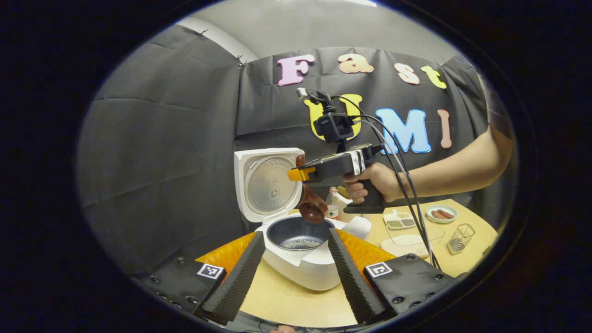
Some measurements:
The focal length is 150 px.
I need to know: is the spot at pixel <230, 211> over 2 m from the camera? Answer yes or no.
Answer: No.
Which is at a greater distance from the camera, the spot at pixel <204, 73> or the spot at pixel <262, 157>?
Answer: The spot at pixel <204, 73>.
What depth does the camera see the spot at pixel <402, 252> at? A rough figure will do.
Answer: About 0.36 m.
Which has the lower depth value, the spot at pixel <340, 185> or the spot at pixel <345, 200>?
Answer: The spot at pixel <345, 200>.
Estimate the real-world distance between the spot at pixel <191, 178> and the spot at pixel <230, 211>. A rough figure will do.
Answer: About 0.36 m.
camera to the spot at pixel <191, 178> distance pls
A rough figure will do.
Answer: About 0.64 m.
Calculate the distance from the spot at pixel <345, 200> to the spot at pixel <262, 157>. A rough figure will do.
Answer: About 0.46 m.
